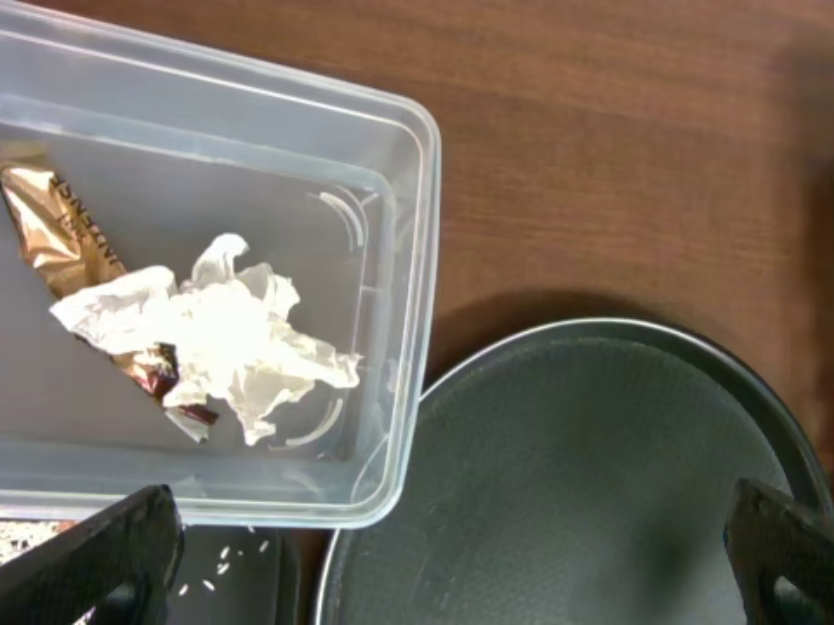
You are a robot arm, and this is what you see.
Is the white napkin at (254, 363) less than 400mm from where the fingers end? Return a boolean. true
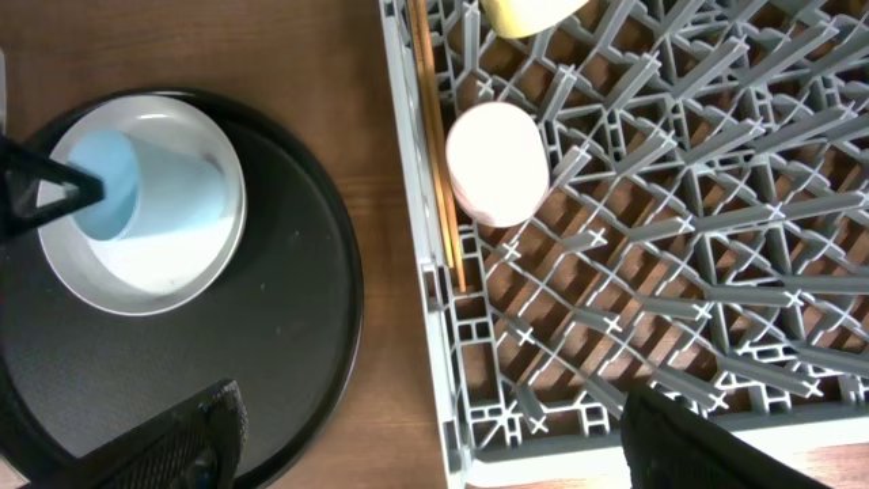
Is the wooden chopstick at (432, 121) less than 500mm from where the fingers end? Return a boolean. true
